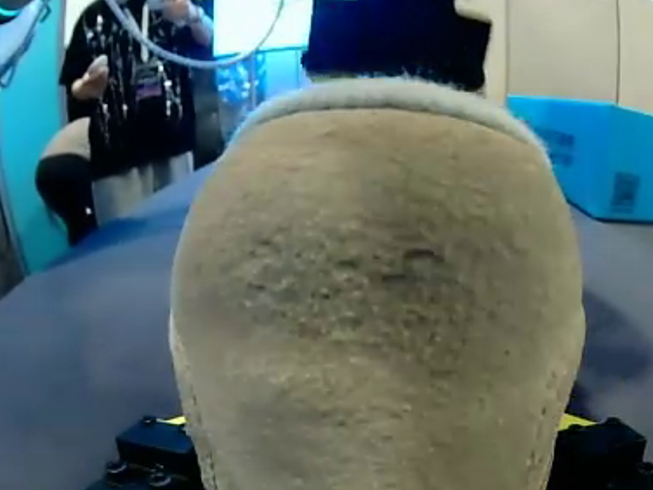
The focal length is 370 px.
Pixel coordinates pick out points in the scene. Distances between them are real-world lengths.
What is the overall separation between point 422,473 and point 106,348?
21.8 cm

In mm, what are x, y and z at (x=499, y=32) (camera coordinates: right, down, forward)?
(1016, -1367, 1828)

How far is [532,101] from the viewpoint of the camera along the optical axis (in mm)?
501

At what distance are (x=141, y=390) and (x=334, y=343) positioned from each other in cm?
16.2

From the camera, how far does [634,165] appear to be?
30.7 cm

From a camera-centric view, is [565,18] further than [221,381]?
Yes

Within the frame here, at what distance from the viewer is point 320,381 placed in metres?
0.048

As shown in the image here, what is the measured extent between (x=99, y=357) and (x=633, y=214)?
54.4 centimetres

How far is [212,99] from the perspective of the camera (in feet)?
6.680

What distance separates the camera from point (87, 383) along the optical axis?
16.6 centimetres

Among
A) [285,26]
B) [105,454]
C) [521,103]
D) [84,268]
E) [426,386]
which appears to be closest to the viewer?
[426,386]

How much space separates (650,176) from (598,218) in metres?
0.094

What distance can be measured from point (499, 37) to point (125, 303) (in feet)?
7.901

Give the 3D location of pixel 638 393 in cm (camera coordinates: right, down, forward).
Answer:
(15.0, 7.2, 11.9)

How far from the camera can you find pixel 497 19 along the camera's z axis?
1.792 metres

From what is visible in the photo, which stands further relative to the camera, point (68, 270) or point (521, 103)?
point (521, 103)

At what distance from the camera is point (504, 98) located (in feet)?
6.493

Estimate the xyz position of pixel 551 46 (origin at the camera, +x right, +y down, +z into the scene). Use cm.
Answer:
(137.1, -132.4, 176.9)

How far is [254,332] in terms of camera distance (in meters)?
0.053

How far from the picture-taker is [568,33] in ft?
5.568

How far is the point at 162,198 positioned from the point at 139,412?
457 millimetres

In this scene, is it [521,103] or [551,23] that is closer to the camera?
[521,103]

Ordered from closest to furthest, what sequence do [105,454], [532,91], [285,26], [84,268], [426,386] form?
[426,386] → [105,454] → [84,268] → [285,26] → [532,91]
